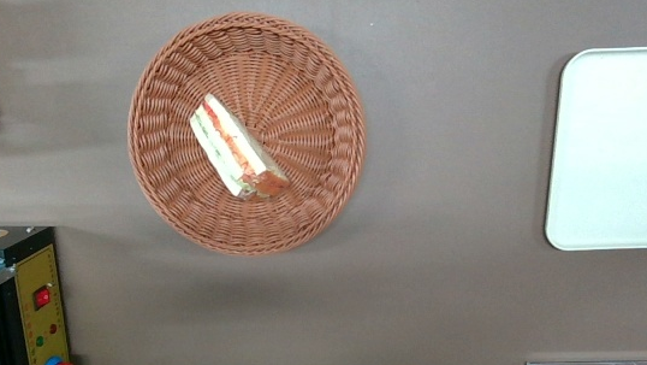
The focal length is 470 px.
Would the sandwich overhang the gripper less than the round reddish-brown wicker basket located at 314,206 does?
yes

The cream tray located at 615,153 gets reached by a sideways scan starting at the image centre if the scan goes which way, right or left?
right

Viewed in portrait after an anticlockwise quarter-turn, does the cream tray located at 615,153 lie toward the top or bottom?
top

